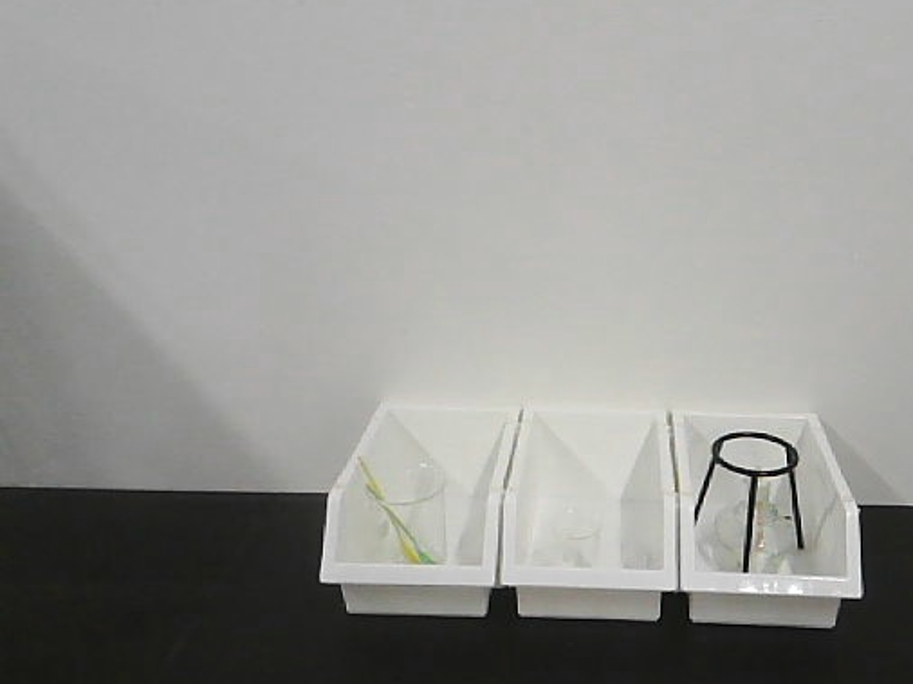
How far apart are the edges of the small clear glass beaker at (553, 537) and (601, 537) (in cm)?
5.0
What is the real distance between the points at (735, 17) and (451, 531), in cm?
56.7
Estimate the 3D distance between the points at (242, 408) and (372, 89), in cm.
37.8
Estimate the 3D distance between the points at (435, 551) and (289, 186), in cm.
39.1
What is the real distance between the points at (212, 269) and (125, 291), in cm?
9.9
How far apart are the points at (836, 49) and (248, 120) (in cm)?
55.6
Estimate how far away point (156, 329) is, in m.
0.950
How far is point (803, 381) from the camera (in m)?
0.931
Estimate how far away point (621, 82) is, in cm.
82.3
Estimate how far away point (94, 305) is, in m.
0.938
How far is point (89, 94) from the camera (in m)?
0.847
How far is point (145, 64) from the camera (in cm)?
83.3
